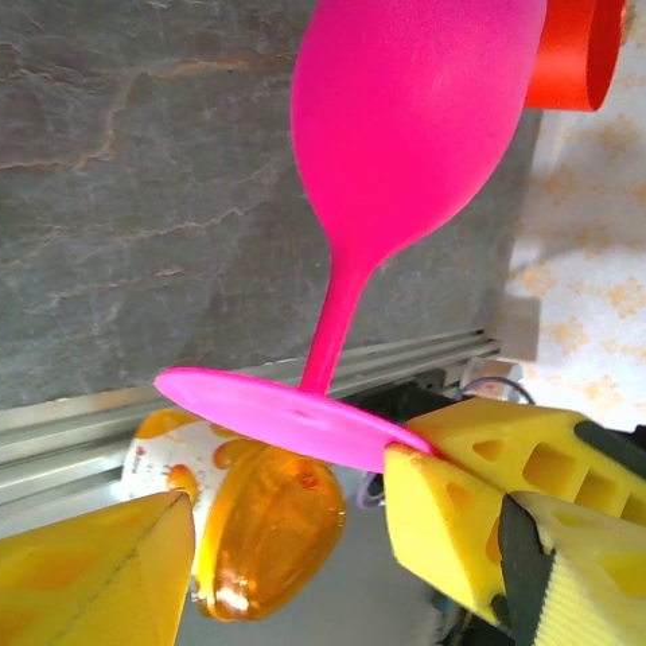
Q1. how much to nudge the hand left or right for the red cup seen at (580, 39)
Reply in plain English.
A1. 12.3cm right, more or less.

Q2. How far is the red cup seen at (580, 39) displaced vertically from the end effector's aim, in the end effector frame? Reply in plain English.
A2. I'd say 8.7cm up.

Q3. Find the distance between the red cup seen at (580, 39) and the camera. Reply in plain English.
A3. That's 27.9cm.

